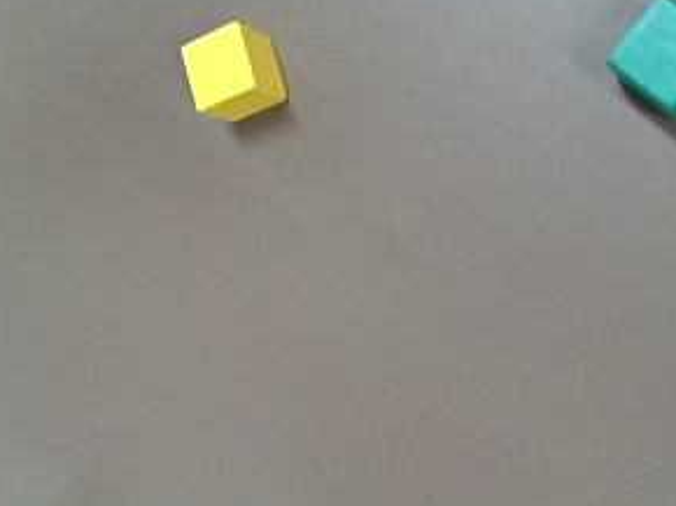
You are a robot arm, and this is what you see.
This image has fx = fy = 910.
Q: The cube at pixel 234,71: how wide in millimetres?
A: 64
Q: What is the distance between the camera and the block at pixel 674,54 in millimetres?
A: 506
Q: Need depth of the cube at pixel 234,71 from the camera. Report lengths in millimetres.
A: 617
